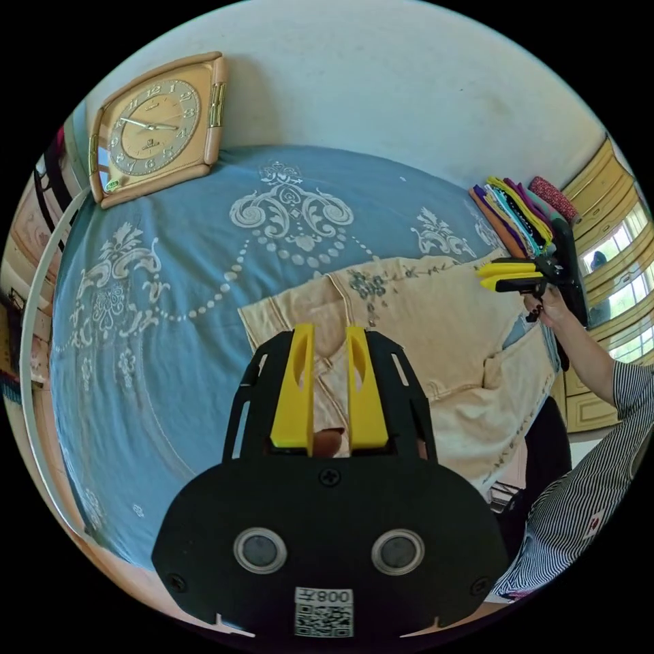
Input: Which is nearest the camera out of the surface at (377, 250) and the surface at (274, 236)? Answer in a sentence.
Output: The surface at (274, 236) is closer.
Input: I'm trying to figure out if the surface at (498, 368) or the surface at (386, 418) is closer to the camera. Which? Answer in a sentence.
Output: The surface at (386, 418) is nearer the lens.
Input: Find the distance between the surface at (321, 249) and the camera. Tell me briefly.
Output: 14.8 inches or so.
Input: Based on this photo, what's the distance between the surface at (377, 250) and the surface at (432, 340)? Tell me briefly.
Output: Just about 9.3 inches.
